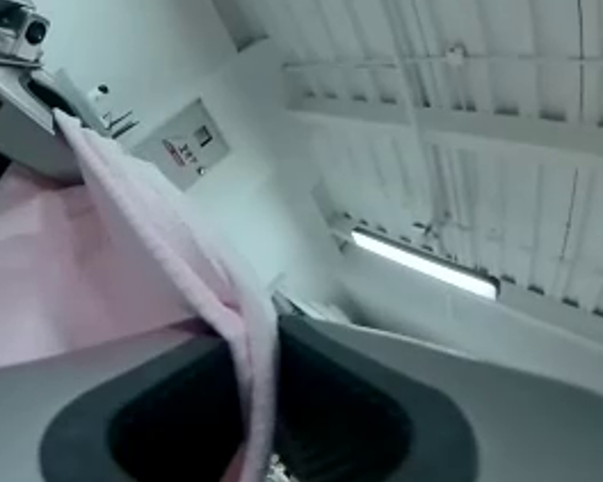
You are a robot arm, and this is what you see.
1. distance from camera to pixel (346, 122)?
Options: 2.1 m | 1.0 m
2.1 m
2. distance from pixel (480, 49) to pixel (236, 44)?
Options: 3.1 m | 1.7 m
1.7 m
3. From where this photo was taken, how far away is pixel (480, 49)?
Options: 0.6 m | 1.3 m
1.3 m
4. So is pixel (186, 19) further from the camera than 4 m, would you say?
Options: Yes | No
No
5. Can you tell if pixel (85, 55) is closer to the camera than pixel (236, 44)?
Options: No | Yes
Yes
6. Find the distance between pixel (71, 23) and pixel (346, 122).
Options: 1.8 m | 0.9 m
1.8 m
